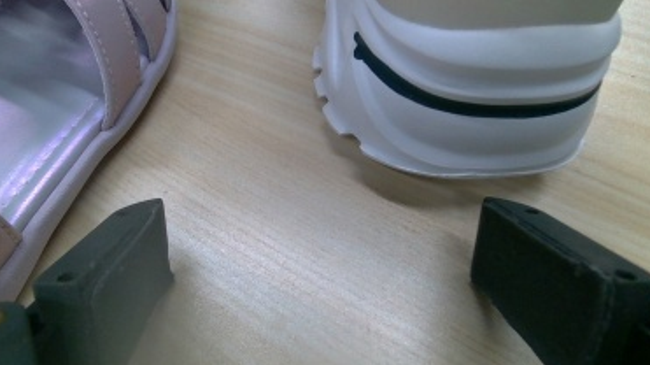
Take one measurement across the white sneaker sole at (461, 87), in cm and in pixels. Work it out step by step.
Physical span: about 3.6 cm
Opposite edges: (451, 174), (468, 30)
Span in pixels = sqrt((468 - 451)^2 + (174 - 30)^2) = 145 px
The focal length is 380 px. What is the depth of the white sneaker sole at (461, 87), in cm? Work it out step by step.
Depth = focal length * physical span / span in pixels = 380 * 3.6 / 145 = 9.4 cm
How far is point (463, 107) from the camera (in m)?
0.092
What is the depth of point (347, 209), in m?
0.111
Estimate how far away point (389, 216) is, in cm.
11.0
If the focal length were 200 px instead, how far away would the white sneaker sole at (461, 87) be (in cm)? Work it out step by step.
Depth = focal length * physical span / span in pixels = 200 * 3.6 / 145 = 5.0 cm
